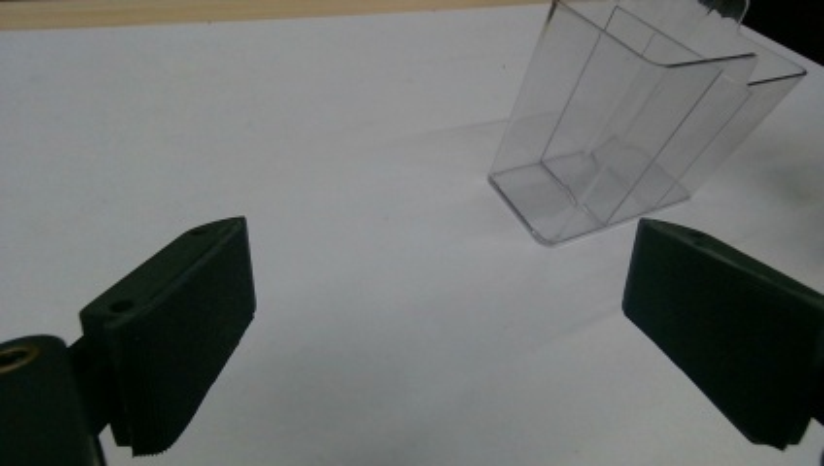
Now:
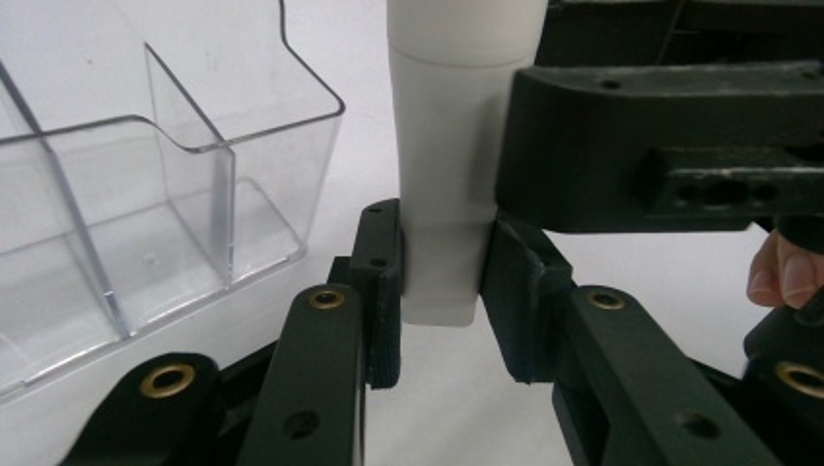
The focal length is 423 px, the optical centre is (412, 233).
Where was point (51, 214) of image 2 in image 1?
[681, 114]
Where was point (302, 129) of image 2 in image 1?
[782, 83]
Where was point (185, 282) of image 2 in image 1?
[650, 193]
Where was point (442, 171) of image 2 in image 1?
out of view
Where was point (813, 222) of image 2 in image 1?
moved
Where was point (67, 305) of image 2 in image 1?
[622, 184]
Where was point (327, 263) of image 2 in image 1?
[704, 208]
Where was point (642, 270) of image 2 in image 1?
out of view
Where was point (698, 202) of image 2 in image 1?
out of view
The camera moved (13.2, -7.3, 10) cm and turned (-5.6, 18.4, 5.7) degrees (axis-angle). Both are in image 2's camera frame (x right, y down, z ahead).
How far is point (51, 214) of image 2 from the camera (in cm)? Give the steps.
In image 1: (681, 114)
Lens distortion: small
Without the rotation = (681, 114) rotated by (5.6, -18.4, -5.7) degrees = (510, 69)
Disparity in x = 510 - 51 = 459 px
Pixels from centre = 510 - 412 = 98 px
Depth = (focal length × move right - pixels from centre × move ahead) / disparity = (423 × 13.2 - 98 × 10) / 459 = (5583.6 - 980) / 459 = 4603.6 / 459 = 10.0 cm
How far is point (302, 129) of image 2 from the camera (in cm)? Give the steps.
In image 1: (782, 83)
Lens distortion: small
Without the rotation = (782, 83) rotated by (5.6, -18.4, -5.7) degrees = (584, 42)
Disparity in x = 584 - 302 = 282 px
Pixels from centre = 584 - 412 = 172 px
Depth = (focal length × move right - pixels from centre × move ahead) / disparity = (423 × 13.2 - 172 × 10) / 282 = (5583.6 - 1720) / 282 = 3863.6 / 282 = 13.7 cm
